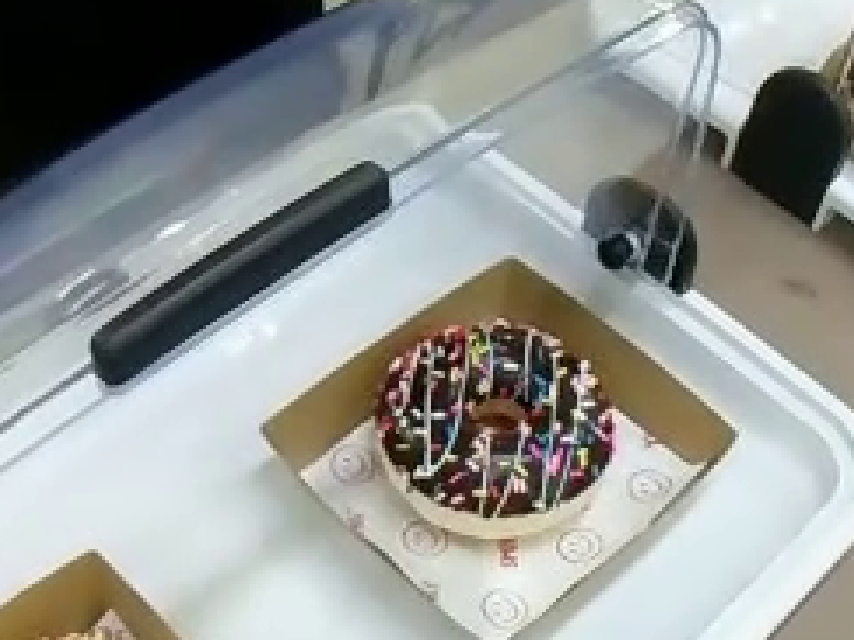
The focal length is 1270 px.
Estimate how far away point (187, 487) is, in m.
0.494
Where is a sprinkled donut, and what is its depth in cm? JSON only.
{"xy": [495, 421], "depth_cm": 48.9}
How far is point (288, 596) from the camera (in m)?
0.474
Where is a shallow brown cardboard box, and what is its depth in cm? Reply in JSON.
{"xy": [75, 596], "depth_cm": 44.0}
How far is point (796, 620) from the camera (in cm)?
50.0
